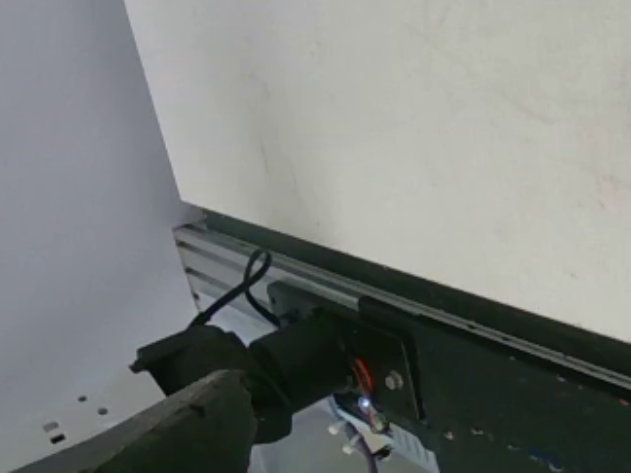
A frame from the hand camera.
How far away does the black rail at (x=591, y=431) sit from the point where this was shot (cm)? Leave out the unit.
43.5
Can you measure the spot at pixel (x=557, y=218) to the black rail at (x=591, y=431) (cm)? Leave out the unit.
12.3
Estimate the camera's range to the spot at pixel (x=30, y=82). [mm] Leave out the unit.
822
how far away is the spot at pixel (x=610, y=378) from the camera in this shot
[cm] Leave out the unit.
42.0
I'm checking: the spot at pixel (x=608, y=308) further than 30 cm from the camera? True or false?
true
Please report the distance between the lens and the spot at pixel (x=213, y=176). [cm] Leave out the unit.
78.0
